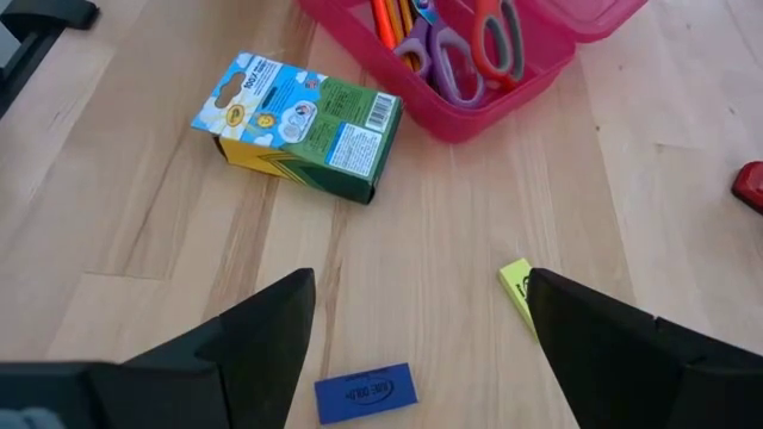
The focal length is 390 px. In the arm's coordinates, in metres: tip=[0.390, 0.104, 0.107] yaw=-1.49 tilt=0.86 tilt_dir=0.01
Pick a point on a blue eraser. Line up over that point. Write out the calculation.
Blue eraser: pixel (355, 395)
Going straight down, the gripper lands at: (383, 350)
Offset right in the image ≈ -0.015 m
Offset up in the image ≈ -0.023 m
Image right, in the arm's axes = (cos(yaw), sin(yaw)) = (cos(-1.49), sin(-1.49)) = (0.081, -0.997)
Image up, in the arm's axes = (-sin(yaw), cos(yaw)) = (0.997, 0.081)
Move = offset right × image right + offset up × image up = -0.015 × (0.081, -0.997) + (-0.023) × (0.997, 0.081) = (-0.024, 0.013) m
Goal = tip + move = (0.390, 0.104) + (-0.024, 0.013) = (0.366, 0.117) m
Length of the move = √((-0.024)² + 0.013²) = 0.027 m
Lined up to begin with (within 0.02 m)? 0.027 ≥ 0.02, so no
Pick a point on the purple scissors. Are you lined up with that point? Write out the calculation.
Purple scissors: pixel (433, 36)
Going straight down, the gripper lands at: (383, 350)
Offset right in the image ≈ 0.036 m
Offset up in the image ≈ 0.228 m
Image right, in the arm's axes = (cos(yaw), sin(yaw)) = (cos(-1.49), sin(-1.49)) = (0.081, -0.997)
Image up, in the arm's axes = (-sin(yaw), cos(yaw)) = (0.997, 0.081)
Move = offset right × image right + offset up × image up = 0.036 × (0.081, -0.997) + 0.228 × (0.997, 0.081) = (0.230, -0.017) m
Goal = tip + move = (0.390, 0.104) + (0.230, -0.017) = (0.620, 0.087) m
Length of the move = √(0.230² + (-0.017)²) = 0.231 m
Lined up (within 0.02 m)? 0.231 ≥ 0.02, so no
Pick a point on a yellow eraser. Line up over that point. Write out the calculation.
Yellow eraser: pixel (515, 273)
Going straight down, the gripper lands at: (383, 350)
Offset right in the image ≈ 0.080 m
Offset up in the image ≈ 0.045 m
Image right, in the arm's axes = (cos(yaw), sin(yaw)) = (cos(-1.49), sin(-1.49)) = (0.081, -0.997)
Image up, in the arm's axes = (-sin(yaw), cos(yaw)) = (0.997, 0.081)
Move = offset right × image right + offset up × image up = 0.080 × (0.081, -0.997) + 0.045 × (0.997, 0.081) = (0.051, -0.076) m
Goal = tip + move = (0.390, 0.104) + (0.051, -0.076) = (0.441, 0.028) m
Length of the move = √(0.051² + (-0.076)²) = 0.092 m
Lined up to begin with (within 0.02 m)? 0.092 ≥ 0.02, so no
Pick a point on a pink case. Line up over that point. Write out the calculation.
Pink case: pixel (563, 23)
Going straight down, the gripper lands at: (383, 350)
Offset right in the image ≈ 0.136 m
Offset up in the image ≈ 0.238 m
Image right, in the arm's axes = (cos(yaw), sin(yaw)) = (cos(-1.49), sin(-1.49)) = (0.081, -0.997)
Image up, in the arm's axes = (-sin(yaw), cos(yaw)) = (0.997, 0.081)
Move = offset right × image right + offset up × image up = 0.136 × (0.081, -0.997) + 0.238 × (0.997, 0.081) = (0.248, -0.116) m
Goal = tip + move = (0.390, 0.104) + (0.248, -0.116) = (0.638, -0.012) m
Length of the move = √(0.248² + (-0.116)²) = 0.274 m
Lined up to begin with (within 0.02 m)? 0.274 ≥ 0.02, so no
